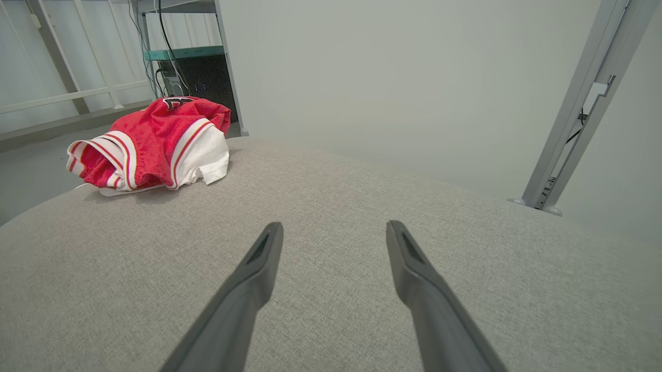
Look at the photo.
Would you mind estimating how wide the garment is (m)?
approximately 0.109m
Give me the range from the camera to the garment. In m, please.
approximately 0.316m
